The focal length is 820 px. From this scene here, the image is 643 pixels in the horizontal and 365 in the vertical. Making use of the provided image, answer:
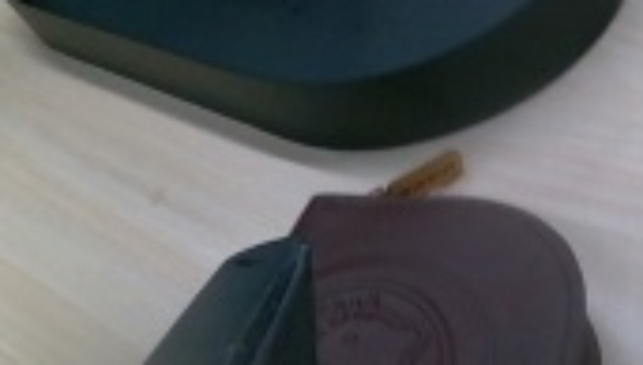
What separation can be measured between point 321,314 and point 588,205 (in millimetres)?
76

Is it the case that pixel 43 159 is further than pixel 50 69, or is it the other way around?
pixel 50 69

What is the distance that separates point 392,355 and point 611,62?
119mm

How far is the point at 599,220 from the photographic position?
0.657ft

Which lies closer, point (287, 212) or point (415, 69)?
point (415, 69)

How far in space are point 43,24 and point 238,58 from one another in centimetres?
9.0

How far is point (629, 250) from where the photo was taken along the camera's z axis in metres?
0.191

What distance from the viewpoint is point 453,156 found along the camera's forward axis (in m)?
0.225

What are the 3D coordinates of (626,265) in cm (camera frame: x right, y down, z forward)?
(7.4, 2.0, 18.9)

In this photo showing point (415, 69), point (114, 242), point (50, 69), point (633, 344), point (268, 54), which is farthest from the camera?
point (50, 69)

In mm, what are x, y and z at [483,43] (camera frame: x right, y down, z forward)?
(44, -37, 220)

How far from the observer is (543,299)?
163 millimetres

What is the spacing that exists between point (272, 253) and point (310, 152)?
0.163 meters

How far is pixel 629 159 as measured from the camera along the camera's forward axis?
0.208 metres

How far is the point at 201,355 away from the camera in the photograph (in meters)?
0.077

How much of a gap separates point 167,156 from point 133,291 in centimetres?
5.5

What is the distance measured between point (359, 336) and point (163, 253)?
101mm

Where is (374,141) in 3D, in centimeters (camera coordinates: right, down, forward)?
(1.7, -1.2, 24.7)

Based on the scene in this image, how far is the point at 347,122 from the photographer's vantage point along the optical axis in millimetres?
243

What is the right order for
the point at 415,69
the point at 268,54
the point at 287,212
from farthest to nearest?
the point at 268,54, the point at 287,212, the point at 415,69

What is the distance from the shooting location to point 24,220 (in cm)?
30.1

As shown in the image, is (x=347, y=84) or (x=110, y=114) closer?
(x=347, y=84)

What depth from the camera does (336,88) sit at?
0.232 metres
